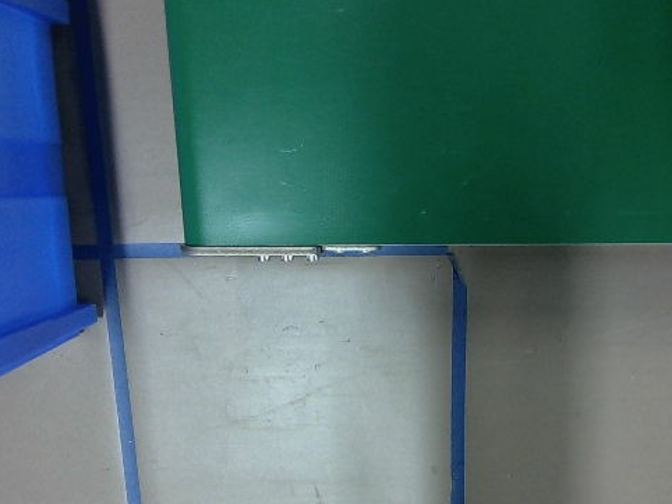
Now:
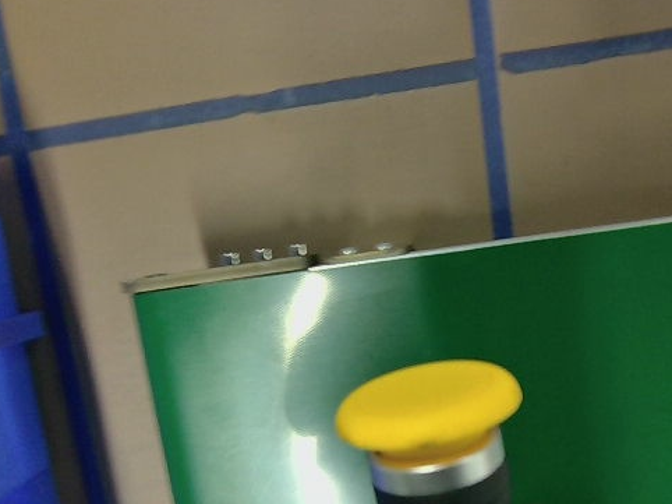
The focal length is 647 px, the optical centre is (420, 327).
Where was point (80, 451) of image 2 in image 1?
[87, 136]
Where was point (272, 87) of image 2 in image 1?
out of view
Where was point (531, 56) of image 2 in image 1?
out of view
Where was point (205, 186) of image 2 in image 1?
out of view
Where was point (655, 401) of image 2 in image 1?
[560, 99]
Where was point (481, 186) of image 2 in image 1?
out of view
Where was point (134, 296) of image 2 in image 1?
out of view
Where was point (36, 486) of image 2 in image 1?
[50, 153]
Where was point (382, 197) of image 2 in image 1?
out of view
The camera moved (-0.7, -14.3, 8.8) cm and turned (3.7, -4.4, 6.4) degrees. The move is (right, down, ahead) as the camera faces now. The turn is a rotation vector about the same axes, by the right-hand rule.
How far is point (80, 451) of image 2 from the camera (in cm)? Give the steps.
In image 1: (87, 136)
Lens distortion: small
Corrected for the turn = (87, 136) rotated by (-3.7, 4.4, -6.4) degrees = (136, 220)
Shift in y = 220 − 451 = -231 px
Pixels from centre = 220 − 327 = -107 px
Depth = (focal length × move down − pixels from centre × move ahead) ÷ shift = (647 × (-14.3) − (-107) × 8.8) ÷ (-231) = (-9252.1 − (-941.6)) ÷ (-231) = -8310.5 ÷ (-231) = 36.0 cm
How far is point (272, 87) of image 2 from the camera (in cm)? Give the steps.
In image 1: out of view, so can't triangulate
Estimated depth ≈ 32.1 cm
